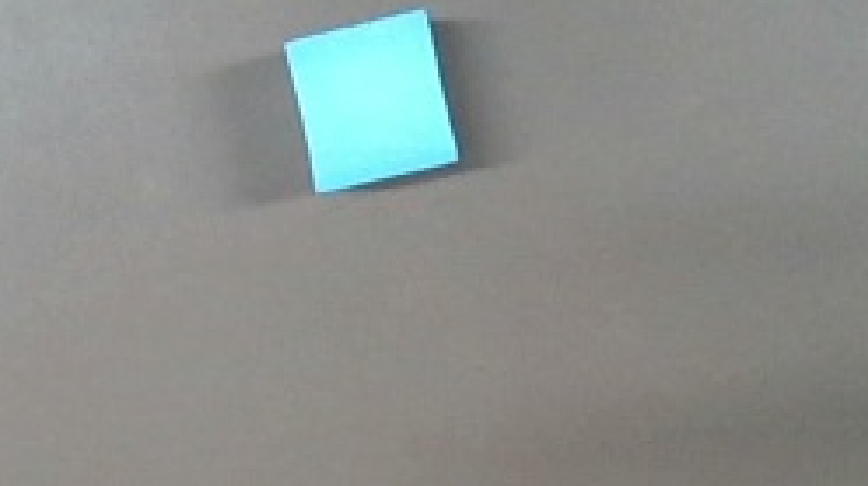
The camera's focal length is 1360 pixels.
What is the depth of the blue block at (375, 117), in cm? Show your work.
True size ≈ 6.1 cm
Endpoints: (355, 26), (388, 176)
Apparent size = √((388 − 355)² + (176 − 26)²) = 154 px
Distance from the camera = focal length × true size ÷ apparent size = 1360 × 6.1 ÷ 154 = 53.9 cm
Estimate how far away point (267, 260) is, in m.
0.608
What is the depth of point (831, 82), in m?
0.581
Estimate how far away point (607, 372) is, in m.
0.611
